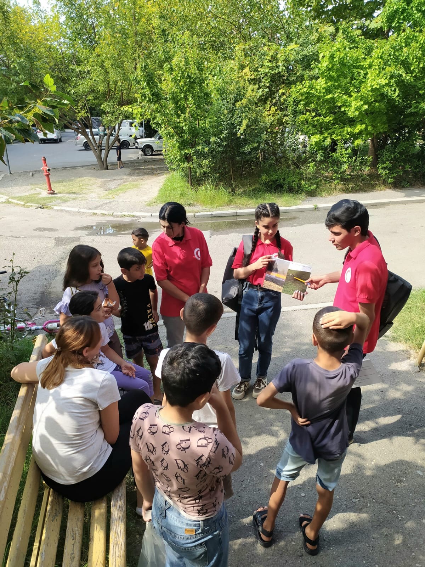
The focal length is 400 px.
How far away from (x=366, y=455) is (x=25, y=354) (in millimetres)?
3539

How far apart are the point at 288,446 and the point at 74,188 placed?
1534cm

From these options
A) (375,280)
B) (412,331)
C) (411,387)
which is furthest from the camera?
(412,331)

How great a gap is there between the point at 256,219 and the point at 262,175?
9.82m

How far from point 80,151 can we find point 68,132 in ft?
58.0

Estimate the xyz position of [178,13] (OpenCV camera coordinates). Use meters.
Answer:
(-1.50, -11.80, 17.38)

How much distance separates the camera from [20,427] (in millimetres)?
2572

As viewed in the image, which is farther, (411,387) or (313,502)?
(411,387)

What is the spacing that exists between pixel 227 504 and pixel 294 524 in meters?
0.49

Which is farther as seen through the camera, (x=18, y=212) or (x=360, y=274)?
(x=18, y=212)

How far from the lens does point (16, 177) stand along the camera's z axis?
18828 millimetres

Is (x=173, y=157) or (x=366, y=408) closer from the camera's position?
(x=366, y=408)

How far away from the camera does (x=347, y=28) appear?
37.7ft

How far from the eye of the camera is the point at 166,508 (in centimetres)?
184

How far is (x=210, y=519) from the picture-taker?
1.80 metres

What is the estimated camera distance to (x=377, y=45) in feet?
36.5

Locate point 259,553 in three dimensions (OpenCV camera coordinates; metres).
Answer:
(0.31, 1.75, 2.57)

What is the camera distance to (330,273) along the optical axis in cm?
342

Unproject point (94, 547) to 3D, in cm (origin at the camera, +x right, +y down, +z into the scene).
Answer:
(-65, 145, 218)

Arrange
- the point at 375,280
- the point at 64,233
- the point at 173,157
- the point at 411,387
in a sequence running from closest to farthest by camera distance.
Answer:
the point at 375,280 → the point at 411,387 → the point at 64,233 → the point at 173,157

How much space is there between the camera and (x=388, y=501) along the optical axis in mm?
2865

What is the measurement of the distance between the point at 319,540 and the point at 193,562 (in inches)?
44.9

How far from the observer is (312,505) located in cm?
286
